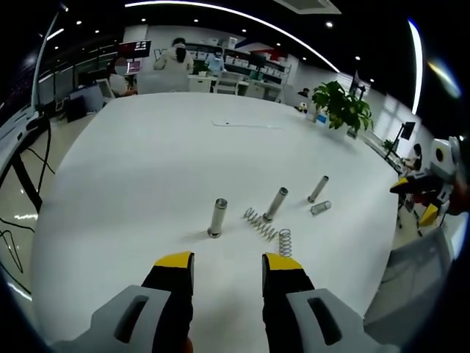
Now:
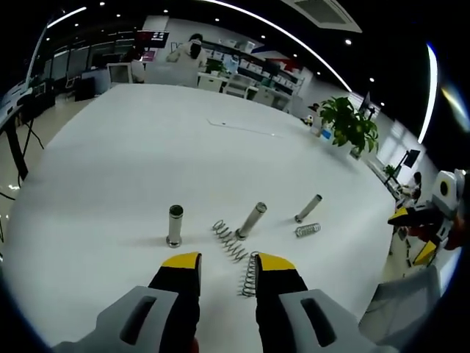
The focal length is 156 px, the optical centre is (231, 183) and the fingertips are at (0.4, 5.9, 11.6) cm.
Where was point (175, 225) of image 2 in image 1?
[218, 216]
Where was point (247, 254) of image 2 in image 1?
[276, 233]
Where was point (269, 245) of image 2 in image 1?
[292, 225]
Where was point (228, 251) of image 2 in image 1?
[261, 232]
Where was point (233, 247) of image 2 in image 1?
[264, 229]
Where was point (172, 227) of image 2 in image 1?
[215, 219]
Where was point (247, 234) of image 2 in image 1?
[272, 217]
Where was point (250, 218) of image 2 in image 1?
[275, 202]
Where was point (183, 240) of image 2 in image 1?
[223, 229]
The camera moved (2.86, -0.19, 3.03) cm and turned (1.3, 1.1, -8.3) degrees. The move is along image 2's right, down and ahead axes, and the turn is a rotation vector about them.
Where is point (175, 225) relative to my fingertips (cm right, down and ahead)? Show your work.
Same point in image 1: (218, 216)
Lens distortion: too large to triangulate
Depth by eye ~ 12.1 cm
Right of the camera ~ -4.7 cm
Down from the camera ~ 3.5 cm
Offset = (right, down, depth) - fingertips = (-4.7, 3.5, 12.1) - (0.4, 5.9, 11.6) = (-5.1, -2.4, 0.5) cm
If I closed now, would that point be between the fingertips? no
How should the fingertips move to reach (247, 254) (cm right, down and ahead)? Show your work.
Same point in image 1: (276, 233)
Lens distortion: too large to triangulate
Depth by eye ~ 16.5 cm
Right of the camera ~ 1.8 cm
Down from the camera ~ 8.1 cm
Offset = (right, down, depth) - fingertips = (1.8, 8.1, 16.5) - (0.4, 5.9, 11.6) = (1.4, 2.2, 4.9) cm
If I closed now, would that point be between the fingertips? no
